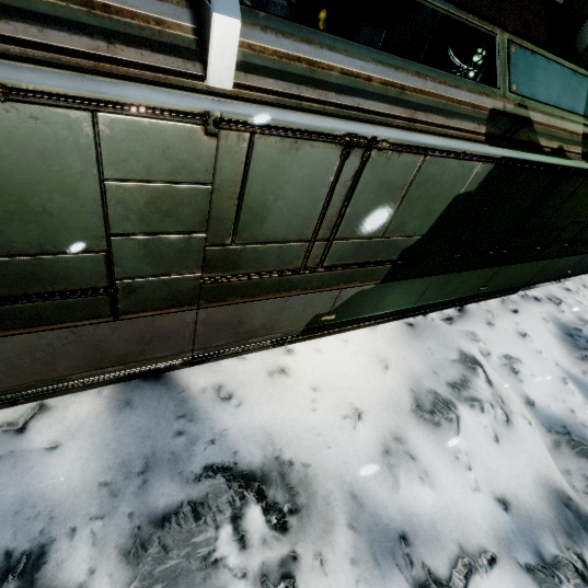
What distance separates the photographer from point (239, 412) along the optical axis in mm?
4003

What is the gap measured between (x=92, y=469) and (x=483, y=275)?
6230 mm

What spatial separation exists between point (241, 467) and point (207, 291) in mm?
1796

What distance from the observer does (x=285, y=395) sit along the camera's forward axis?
431 centimetres

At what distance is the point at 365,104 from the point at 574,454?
5939 mm

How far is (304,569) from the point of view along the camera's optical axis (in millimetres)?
2940

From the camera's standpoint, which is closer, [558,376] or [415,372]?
[415,372]

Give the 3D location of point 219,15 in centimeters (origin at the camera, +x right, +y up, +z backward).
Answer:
(-44, 166, -221)

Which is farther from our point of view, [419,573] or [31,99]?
[419,573]

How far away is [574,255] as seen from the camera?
7471 mm

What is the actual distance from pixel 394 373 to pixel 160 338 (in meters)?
3.27

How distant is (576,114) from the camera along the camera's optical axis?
5034 millimetres

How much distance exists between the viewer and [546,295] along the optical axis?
8045 mm

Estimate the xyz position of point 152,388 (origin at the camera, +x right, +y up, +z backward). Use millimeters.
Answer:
(-1557, -1057, -3953)

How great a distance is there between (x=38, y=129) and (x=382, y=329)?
4.83m

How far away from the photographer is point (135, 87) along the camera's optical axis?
220cm

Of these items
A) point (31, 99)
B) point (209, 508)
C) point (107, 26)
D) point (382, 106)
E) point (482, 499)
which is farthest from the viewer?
point (482, 499)

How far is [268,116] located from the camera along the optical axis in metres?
2.51

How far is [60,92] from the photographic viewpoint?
193cm

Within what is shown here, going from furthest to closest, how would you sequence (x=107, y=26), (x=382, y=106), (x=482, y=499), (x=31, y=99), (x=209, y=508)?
(x=482, y=499) > (x=382, y=106) > (x=209, y=508) > (x=107, y=26) > (x=31, y=99)

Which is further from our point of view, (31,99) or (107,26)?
(107,26)

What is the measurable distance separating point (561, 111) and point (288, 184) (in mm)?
4544

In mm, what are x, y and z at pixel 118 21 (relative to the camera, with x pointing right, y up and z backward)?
(-1017, 1590, -2207)
